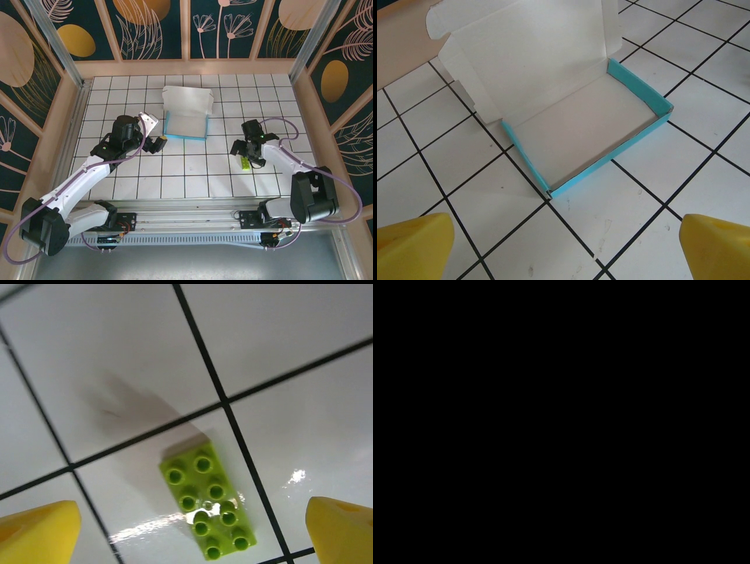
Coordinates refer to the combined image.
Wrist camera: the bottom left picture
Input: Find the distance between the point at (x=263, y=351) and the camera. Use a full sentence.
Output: The estimated depth of the point at (x=263, y=351) from the camera is 11.7 centimetres.
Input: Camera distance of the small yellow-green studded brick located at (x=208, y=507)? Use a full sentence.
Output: The small yellow-green studded brick located at (x=208, y=507) sits 12.6 centimetres from the camera.
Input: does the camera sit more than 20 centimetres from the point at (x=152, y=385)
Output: No
